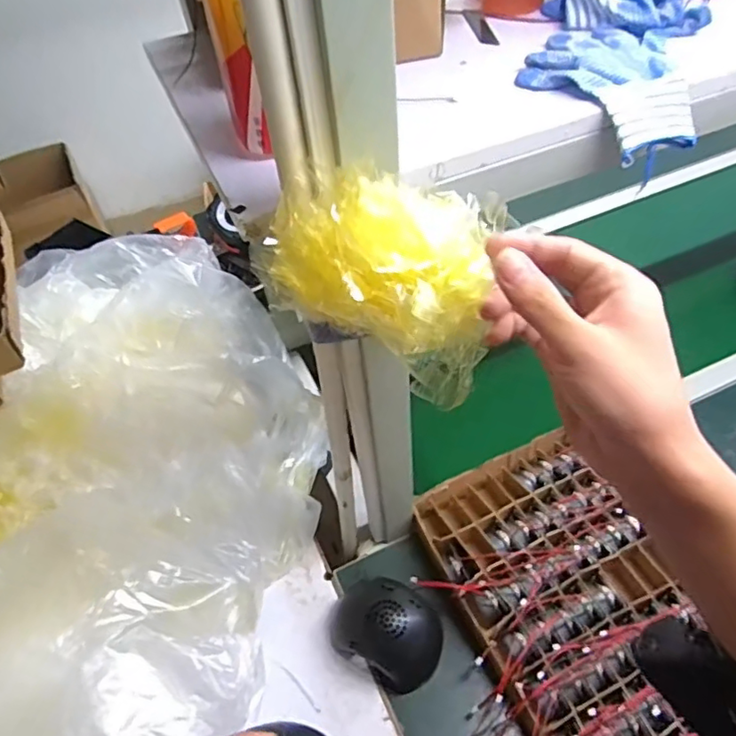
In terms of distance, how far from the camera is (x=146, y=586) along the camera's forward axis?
0.517 meters

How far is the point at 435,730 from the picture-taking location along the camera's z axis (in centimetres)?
63.0

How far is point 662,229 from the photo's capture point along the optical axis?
1321mm

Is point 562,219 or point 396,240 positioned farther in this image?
point 562,219

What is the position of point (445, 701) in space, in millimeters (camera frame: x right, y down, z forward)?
(86, 370, 645)

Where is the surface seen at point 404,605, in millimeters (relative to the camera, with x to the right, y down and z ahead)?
(41, 271, 662)

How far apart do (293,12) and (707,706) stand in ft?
1.358

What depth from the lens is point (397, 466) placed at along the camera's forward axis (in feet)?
2.079

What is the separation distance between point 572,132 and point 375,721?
0.617 metres

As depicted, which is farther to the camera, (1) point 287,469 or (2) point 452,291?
(1) point 287,469

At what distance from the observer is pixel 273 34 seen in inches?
11.70

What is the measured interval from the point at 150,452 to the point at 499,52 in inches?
23.44

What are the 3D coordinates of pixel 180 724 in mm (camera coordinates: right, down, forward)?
(-150, 287, 467)

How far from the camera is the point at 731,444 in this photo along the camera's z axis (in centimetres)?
82.7

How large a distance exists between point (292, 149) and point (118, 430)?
532 millimetres

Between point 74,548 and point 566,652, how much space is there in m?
0.519

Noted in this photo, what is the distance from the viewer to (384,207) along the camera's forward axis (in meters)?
0.322

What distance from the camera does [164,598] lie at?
52.3cm

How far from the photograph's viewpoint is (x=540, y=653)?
627 mm

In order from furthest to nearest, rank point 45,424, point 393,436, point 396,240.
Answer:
point 45,424
point 393,436
point 396,240

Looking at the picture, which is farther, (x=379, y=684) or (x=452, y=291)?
(x=379, y=684)

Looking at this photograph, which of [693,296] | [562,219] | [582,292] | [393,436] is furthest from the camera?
[562,219]

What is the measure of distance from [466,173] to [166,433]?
49.8 centimetres
